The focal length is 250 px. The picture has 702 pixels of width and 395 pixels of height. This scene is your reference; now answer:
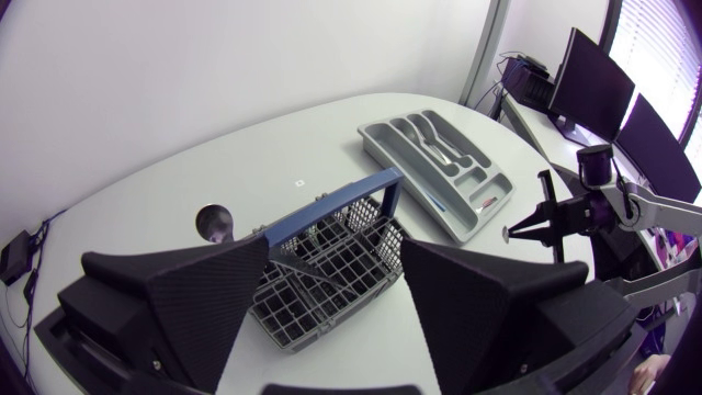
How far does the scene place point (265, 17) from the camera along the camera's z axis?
1.596 feet

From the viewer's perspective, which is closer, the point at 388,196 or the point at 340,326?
the point at 388,196

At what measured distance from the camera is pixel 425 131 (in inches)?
26.57

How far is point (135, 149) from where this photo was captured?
477 mm

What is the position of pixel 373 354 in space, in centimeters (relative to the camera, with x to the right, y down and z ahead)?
(4.9, 26.3, 30.3)

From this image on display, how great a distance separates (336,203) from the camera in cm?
22.4

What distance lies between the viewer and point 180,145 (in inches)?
22.28

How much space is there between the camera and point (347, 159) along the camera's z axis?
596mm

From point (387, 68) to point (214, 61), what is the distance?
23.96 inches

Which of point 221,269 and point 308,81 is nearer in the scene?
point 221,269

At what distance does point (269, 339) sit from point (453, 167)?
0.527 meters

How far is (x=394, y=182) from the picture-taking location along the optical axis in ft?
0.890

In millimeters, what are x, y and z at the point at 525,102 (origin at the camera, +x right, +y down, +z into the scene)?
(1005, -415, 1029)

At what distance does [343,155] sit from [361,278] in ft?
1.222

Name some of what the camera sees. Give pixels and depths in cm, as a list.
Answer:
- basket [342, 261]: 29.1 cm

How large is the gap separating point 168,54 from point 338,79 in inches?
20.34

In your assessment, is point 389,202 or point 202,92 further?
point 202,92

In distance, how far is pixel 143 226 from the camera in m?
0.401
